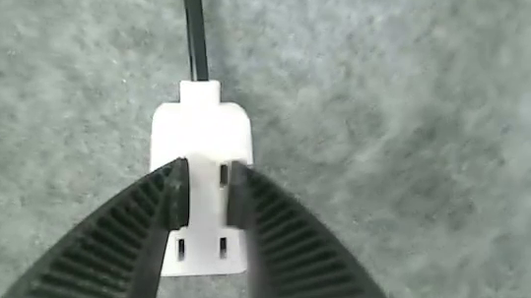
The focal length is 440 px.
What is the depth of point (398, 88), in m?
0.15
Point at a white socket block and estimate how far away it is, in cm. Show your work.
Position in the image: (201, 130)
Endpoints: (200, 82), (200, 274)
Apparent size = 274 − 82 = 192 px
Real size ≈ 5.8 cm
Distance = focal length × real size ÷ apparent size = 440 × 5.8 ÷ 192 = 13.3 cm
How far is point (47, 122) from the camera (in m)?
0.14
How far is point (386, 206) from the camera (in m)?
0.15
